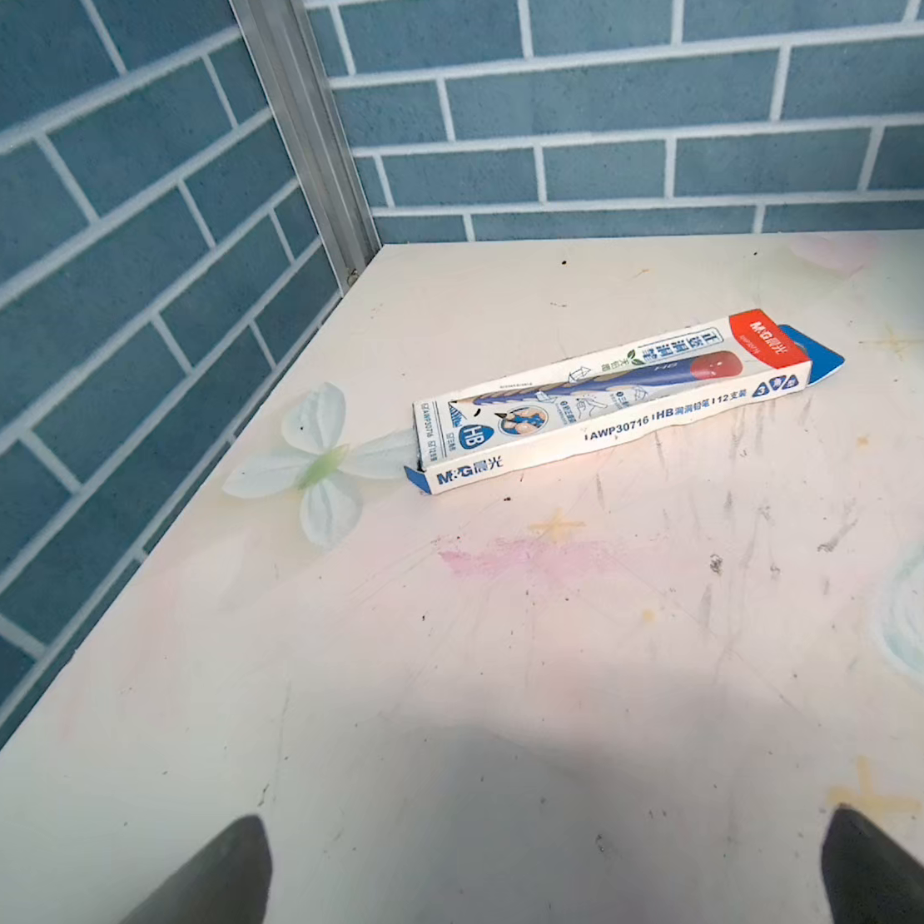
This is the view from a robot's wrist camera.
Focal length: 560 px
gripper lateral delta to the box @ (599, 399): right by 3.0cm
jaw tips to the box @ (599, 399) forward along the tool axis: 19.5cm
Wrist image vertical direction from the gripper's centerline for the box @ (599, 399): up
